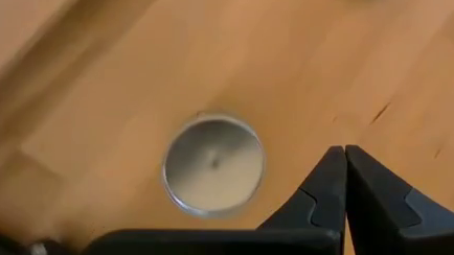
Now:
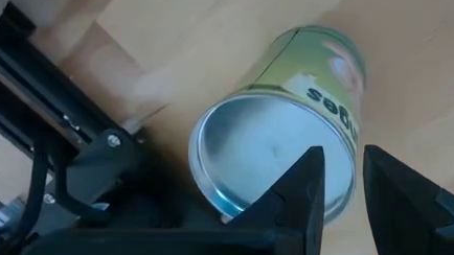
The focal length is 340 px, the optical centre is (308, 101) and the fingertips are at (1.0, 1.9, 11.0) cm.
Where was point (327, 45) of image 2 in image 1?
[225, 117]
